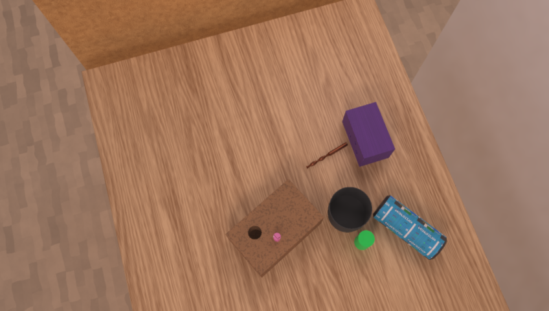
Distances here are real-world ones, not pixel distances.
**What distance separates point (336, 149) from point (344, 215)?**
13.3 cm

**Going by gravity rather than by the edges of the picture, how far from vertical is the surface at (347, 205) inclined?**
90 degrees

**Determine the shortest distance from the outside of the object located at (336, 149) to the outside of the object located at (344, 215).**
7.7 cm

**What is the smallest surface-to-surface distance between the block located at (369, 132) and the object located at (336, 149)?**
0.7 cm

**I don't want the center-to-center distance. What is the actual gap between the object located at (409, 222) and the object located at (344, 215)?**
0.8 cm

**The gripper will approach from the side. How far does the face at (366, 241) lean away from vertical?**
90 degrees

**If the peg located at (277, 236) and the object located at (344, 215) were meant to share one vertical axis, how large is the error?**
14.6 cm

